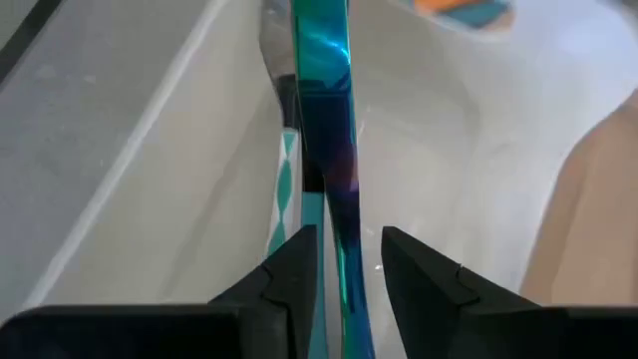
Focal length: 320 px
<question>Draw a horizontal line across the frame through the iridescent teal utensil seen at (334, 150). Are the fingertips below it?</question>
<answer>yes</answer>
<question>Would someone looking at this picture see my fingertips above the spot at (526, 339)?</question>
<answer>yes</answer>
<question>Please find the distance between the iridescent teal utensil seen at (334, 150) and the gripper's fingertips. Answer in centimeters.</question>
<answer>about 3.2 centimetres</answer>
